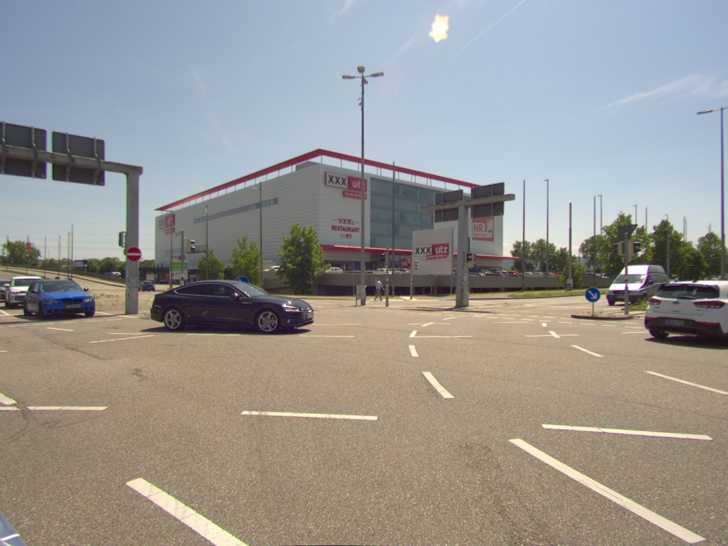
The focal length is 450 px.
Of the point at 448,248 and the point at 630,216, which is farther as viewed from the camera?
the point at 630,216

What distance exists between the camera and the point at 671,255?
3013 inches

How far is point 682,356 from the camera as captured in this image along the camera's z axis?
8.90m

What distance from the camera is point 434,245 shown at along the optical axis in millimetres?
43334

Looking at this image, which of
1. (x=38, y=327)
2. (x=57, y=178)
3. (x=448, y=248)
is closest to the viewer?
(x=38, y=327)

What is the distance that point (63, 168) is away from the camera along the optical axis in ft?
54.3

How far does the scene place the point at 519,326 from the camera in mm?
14905

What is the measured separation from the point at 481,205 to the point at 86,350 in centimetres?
2166

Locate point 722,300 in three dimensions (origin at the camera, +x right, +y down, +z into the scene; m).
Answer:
(7.78, 0.58, 10.46)

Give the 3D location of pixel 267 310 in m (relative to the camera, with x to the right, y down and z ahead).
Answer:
(-2.51, 0.95, 11.64)

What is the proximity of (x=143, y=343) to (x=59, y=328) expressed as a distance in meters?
5.08

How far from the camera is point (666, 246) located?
76079 millimetres

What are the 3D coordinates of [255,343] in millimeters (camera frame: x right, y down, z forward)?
(-2408, 1512, 9874)

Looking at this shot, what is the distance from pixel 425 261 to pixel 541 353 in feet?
115

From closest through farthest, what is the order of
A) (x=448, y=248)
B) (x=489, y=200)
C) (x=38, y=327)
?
(x=38, y=327)
(x=489, y=200)
(x=448, y=248)

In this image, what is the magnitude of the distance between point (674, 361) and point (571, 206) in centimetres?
4912

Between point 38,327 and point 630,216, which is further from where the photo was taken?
point 630,216

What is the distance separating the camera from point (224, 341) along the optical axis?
10180 mm

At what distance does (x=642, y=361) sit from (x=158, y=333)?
1109 centimetres

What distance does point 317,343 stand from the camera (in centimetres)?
1006

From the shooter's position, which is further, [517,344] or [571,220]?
[571,220]

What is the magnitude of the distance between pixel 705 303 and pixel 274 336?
381 inches

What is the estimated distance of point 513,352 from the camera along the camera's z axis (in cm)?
924
